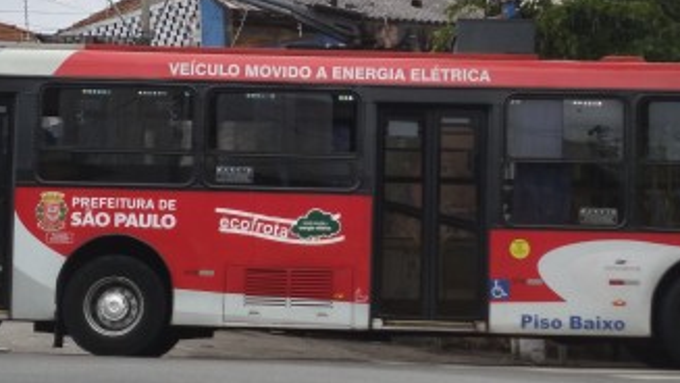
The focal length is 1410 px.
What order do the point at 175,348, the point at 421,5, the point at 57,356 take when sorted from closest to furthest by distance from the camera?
the point at 57,356
the point at 175,348
the point at 421,5

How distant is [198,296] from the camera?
49.0 feet

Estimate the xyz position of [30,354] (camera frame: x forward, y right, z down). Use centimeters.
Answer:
(1530, -334, 176)

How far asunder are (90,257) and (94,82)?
1861mm

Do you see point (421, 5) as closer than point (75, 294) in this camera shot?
No

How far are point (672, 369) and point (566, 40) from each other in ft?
26.8

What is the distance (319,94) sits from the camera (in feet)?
49.3

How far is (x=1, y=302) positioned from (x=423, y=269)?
14.6 ft

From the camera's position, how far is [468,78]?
15010 mm

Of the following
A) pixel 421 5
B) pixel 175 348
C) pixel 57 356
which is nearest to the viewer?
pixel 57 356

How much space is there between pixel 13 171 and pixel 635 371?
6.85m

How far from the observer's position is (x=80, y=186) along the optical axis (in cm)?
1495

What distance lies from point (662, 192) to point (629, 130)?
742 mm

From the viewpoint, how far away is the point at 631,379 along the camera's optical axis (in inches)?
516

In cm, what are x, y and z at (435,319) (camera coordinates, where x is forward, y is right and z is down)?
(1486, 100, 134)

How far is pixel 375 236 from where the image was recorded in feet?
48.7

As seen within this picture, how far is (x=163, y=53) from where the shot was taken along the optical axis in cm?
1521

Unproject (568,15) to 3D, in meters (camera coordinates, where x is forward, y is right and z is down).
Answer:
(21.85, 3.55, -2.73)

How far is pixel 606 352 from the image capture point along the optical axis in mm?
19502

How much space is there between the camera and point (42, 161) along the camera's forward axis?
49.2ft

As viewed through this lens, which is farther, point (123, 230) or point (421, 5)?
point (421, 5)

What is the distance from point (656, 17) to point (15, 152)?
1090 centimetres

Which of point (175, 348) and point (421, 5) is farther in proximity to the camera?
point (421, 5)
